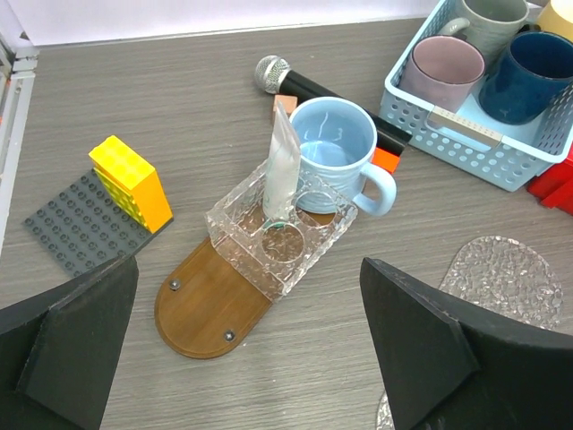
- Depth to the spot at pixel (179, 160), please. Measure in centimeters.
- 49.7 cm
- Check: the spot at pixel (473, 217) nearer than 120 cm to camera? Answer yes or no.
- Yes
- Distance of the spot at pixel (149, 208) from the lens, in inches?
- 15.7 in
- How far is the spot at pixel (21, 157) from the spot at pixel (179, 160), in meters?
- 0.212 m
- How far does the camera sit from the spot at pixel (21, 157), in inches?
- 19.0 in
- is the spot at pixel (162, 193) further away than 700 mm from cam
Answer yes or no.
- No
